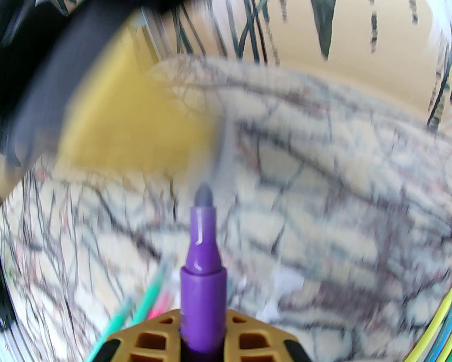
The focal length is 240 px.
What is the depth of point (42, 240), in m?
0.329
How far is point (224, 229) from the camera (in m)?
0.265
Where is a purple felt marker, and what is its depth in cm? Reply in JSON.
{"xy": [203, 274], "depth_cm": 6.0}
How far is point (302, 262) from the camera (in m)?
0.217
